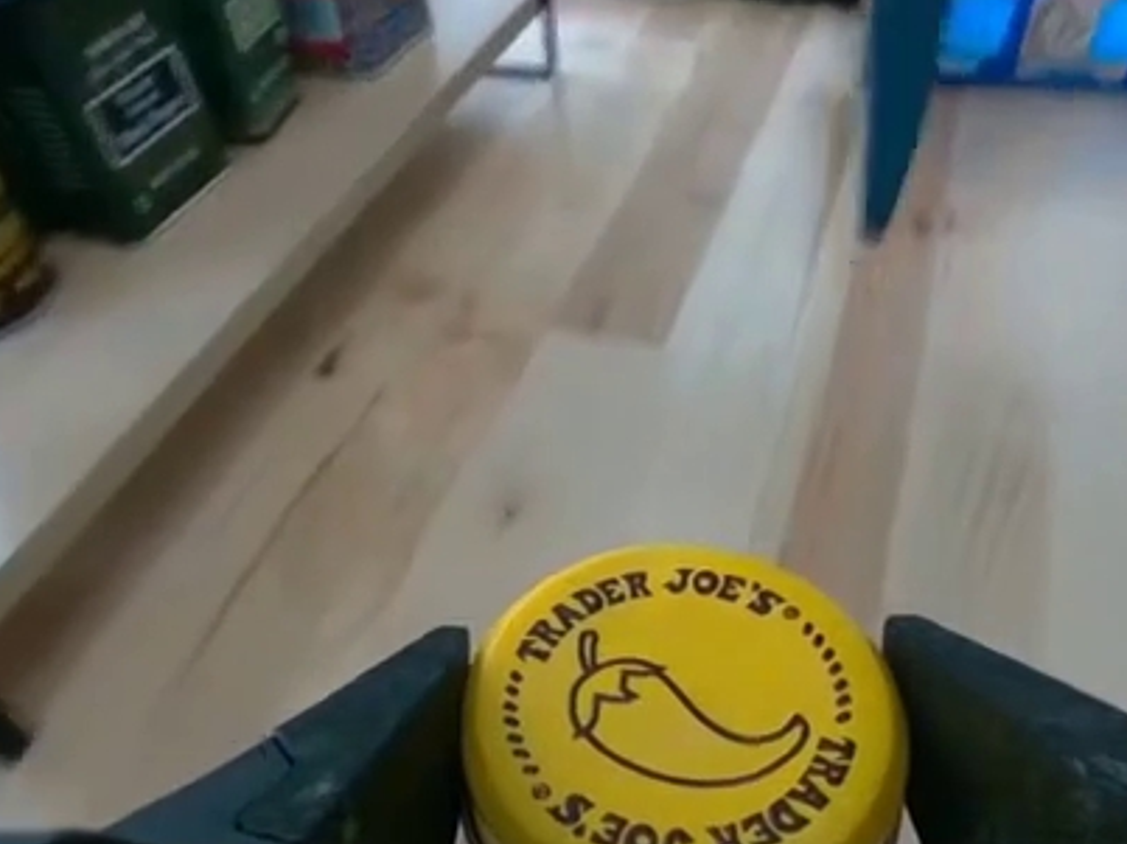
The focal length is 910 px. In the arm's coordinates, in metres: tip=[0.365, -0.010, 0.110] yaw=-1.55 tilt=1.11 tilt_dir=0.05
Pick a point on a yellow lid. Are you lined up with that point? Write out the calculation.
Yellow lid: at (685, 727)
Where the gripper would land if lowered vertically: (669, 664)
Gap right in the picture ≈ 0.001 m
Gap up in the picture ≈ -0.016 m
Picture right, in the arm's axes = (cos(yaw), sin(yaw)) = (cos(-1.55), sin(-1.55)) = (0.021, -1.000)
Picture up, in the arm's axes = (-sin(yaw), cos(yaw)) = (1.000, 0.021)
Move = gap right × picture right + gap up × picture up = 0.001 × (0.021, -1.000) + (-0.016) × (1.000, 0.021) = (-0.016, -0.001) m
Goal = tip + move = (0.365, -0.010) + (-0.016, -0.001) = (0.349, -0.011) m
Length of the move = √((-0.016)² + (-0.001)²) = 0.016 m
Lined up (within 0.02 m)? 0.016 < 0.02, so yes
